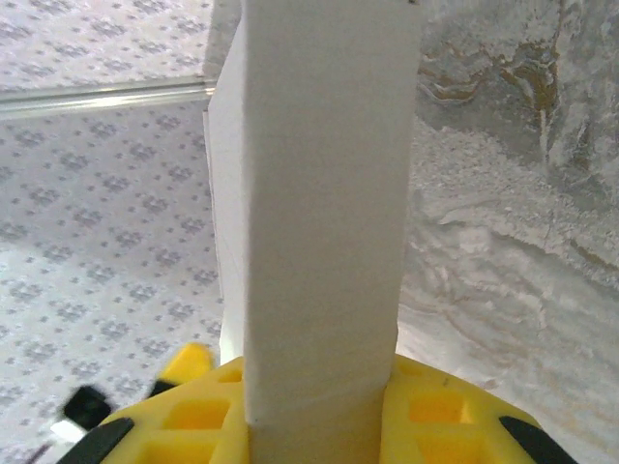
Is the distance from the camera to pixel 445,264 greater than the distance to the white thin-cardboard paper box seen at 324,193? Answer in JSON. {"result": true}
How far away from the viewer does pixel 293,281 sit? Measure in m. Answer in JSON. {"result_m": 0.062}
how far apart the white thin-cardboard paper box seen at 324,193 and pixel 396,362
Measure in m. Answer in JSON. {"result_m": 0.045}
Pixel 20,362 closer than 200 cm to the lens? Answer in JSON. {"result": true}
